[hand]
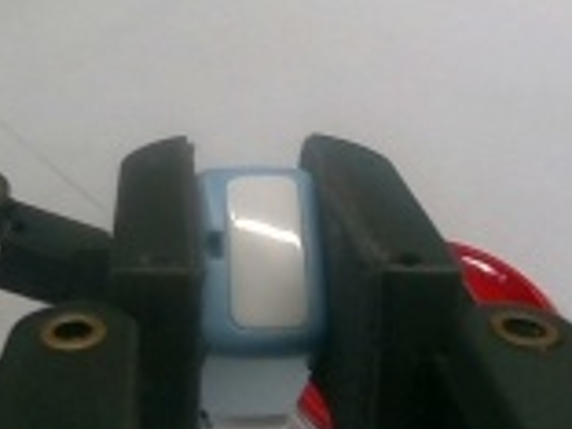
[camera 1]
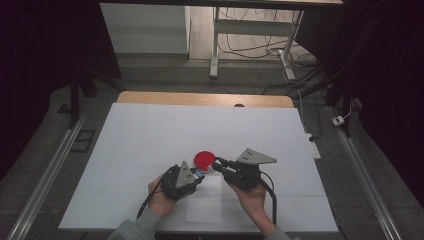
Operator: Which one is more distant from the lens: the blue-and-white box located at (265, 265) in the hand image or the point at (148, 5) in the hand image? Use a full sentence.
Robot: Looking at the blue-and-white box located at (265, 265) in the hand image and the point at (148, 5) in the hand image, the one further back is the point at (148, 5) in the hand image.
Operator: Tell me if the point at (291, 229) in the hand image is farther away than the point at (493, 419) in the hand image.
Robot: yes
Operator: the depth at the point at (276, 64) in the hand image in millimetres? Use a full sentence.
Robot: From where the picture was taken, the point at (276, 64) in the hand image is about 363mm away.
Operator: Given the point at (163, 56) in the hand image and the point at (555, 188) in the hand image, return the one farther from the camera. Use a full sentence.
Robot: As for the point at (163, 56) in the hand image and the point at (555, 188) in the hand image, the farther away is the point at (163, 56) in the hand image.
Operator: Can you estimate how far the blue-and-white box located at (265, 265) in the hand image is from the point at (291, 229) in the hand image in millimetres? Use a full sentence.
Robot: The estimated distance from the blue-and-white box located at (265, 265) in the hand image to the point at (291, 229) in the hand image is 5mm.
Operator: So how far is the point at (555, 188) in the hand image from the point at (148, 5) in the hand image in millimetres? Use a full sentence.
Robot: The 3D distance between the point at (555, 188) in the hand image and the point at (148, 5) in the hand image comes to 235mm.
